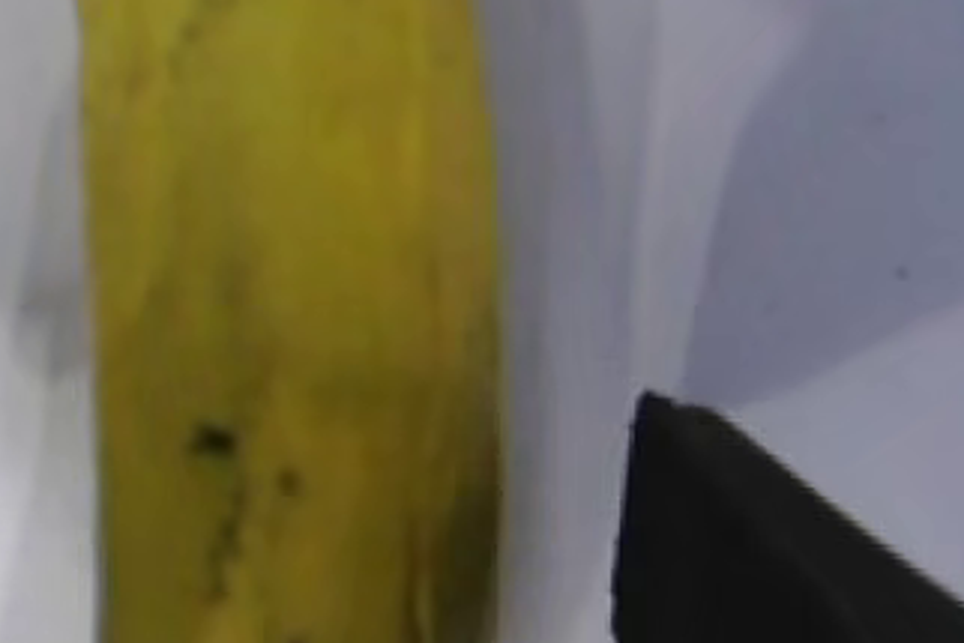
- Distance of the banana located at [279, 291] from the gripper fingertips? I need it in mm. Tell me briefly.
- Around 24 millimetres, I'd say.
